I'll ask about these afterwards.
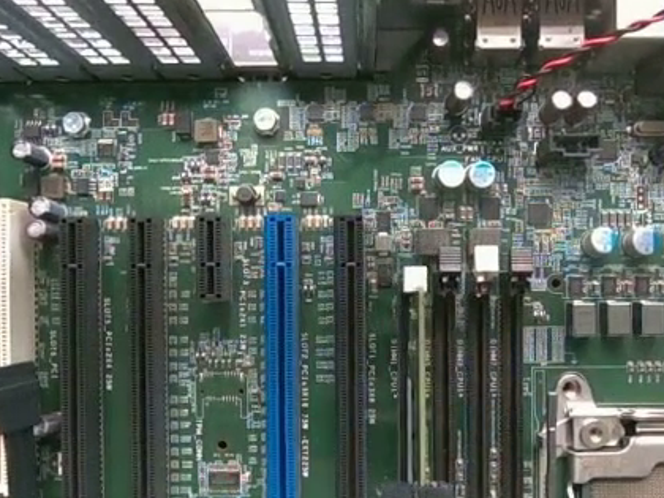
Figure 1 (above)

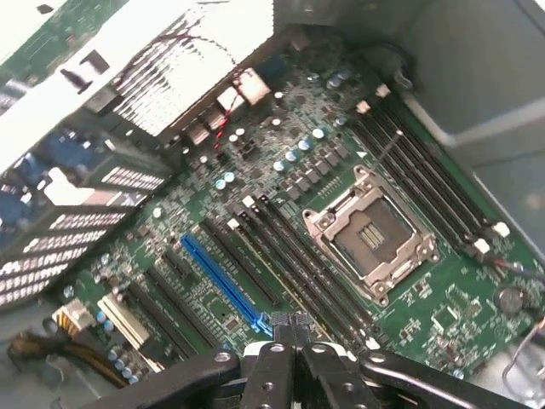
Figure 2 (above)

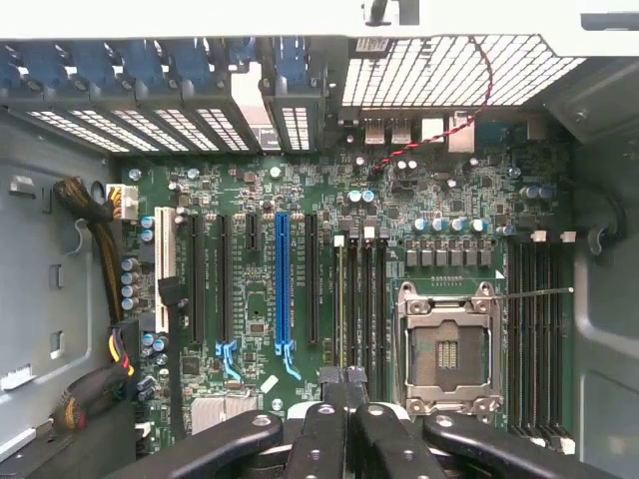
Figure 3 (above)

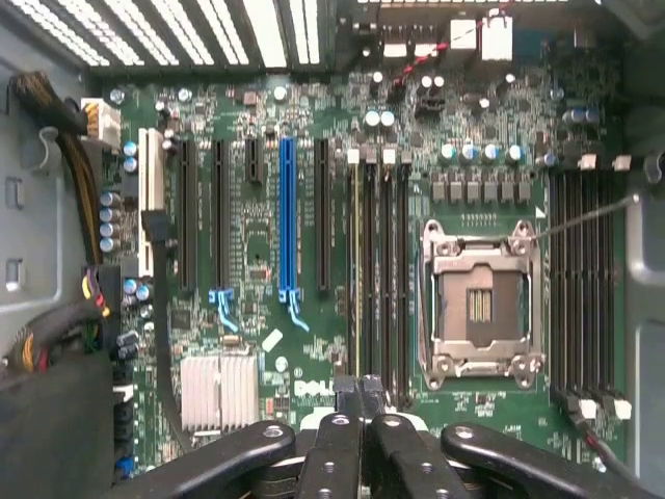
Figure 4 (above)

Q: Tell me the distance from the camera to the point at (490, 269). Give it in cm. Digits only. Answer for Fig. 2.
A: 27.6
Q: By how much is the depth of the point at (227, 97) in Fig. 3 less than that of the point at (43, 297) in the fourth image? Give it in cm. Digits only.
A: 3.6
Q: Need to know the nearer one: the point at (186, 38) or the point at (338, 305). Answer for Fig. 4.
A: point at (186, 38)
